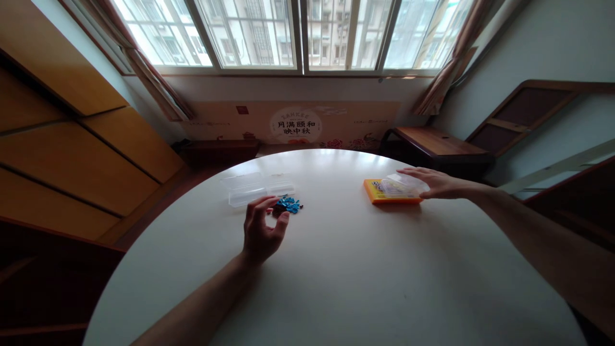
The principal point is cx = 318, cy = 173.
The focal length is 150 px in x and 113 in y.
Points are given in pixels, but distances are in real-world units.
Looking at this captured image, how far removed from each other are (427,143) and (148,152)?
7.246 ft

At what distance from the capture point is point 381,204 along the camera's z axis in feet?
1.303

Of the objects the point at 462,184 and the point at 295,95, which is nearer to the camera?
the point at 462,184

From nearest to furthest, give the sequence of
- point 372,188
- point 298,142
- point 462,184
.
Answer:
point 462,184
point 372,188
point 298,142

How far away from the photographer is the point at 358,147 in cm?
210.5

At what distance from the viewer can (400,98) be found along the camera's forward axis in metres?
1.619

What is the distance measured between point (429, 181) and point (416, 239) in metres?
0.166

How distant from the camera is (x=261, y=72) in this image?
1313 millimetres

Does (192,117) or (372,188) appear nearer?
(372,188)

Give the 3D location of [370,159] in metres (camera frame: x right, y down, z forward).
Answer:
(0.902, -0.317, 2.665)

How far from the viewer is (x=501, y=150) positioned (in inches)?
42.28

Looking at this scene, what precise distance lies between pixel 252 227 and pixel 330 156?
2.161m

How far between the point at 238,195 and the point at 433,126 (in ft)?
6.915

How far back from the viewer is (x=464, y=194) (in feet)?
0.898

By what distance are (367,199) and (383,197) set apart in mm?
40

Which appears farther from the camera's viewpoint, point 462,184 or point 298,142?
point 298,142

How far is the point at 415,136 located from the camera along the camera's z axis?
147.8cm

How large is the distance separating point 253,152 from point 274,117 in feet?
2.062

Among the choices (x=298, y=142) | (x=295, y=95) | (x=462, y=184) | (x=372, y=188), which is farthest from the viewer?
(x=298, y=142)

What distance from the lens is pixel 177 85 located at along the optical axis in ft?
4.340

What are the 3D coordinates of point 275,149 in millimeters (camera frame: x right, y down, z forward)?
(-549, -402, 1944)

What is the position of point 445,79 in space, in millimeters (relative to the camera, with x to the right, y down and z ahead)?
(1168, -1157, 1410)

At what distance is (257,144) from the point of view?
192.6 cm
